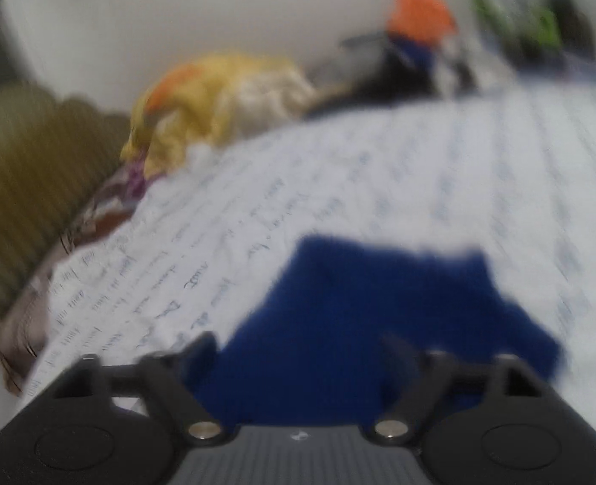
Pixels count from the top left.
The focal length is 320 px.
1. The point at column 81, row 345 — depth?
Around 31.9 cm.
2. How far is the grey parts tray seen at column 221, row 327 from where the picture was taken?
No grey parts tray visible.
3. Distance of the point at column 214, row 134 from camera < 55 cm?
Nope.
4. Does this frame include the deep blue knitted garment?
Yep.
